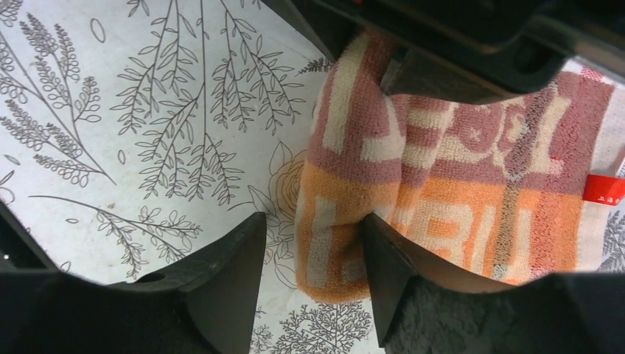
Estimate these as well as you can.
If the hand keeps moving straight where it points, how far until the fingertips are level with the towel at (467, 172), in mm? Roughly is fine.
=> 22 millimeters
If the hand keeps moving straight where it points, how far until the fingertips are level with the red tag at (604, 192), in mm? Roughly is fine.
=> 24 millimeters
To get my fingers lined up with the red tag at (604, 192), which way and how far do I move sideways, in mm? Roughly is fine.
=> right 159 millimeters
